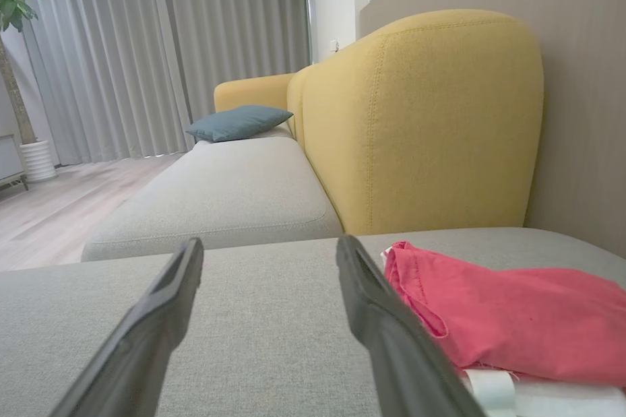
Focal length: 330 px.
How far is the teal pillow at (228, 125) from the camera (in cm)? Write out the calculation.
Real span ≈ 52.9 cm
Edge pixels: (192, 135), (286, 111)
Span in the image = √((286 − 192)² + (135 − 111)²) = 97 px
Depth = focal length × real span ÷ span in the image = 330 × 52.9 ÷ 97 = 180.0 cm
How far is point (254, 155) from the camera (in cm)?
120.8
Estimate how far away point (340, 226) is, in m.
0.703
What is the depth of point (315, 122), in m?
1.124
